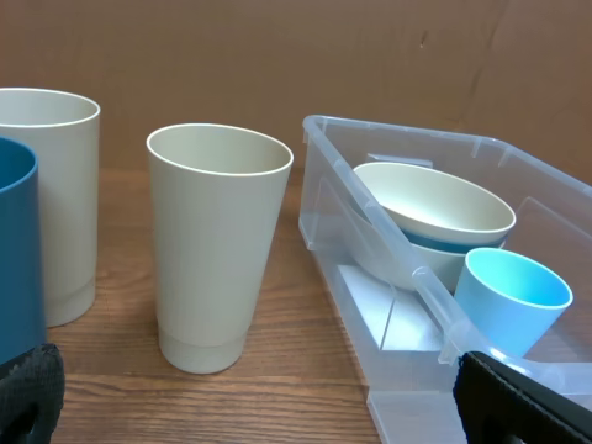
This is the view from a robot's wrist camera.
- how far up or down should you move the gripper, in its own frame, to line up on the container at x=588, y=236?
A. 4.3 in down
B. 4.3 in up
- A.
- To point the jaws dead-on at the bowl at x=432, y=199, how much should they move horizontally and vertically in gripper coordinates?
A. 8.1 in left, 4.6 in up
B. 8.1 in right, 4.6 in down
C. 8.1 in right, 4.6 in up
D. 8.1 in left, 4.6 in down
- B.
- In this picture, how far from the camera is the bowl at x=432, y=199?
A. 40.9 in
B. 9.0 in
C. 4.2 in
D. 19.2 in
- D.
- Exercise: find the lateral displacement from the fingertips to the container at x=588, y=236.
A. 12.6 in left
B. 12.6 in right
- B.
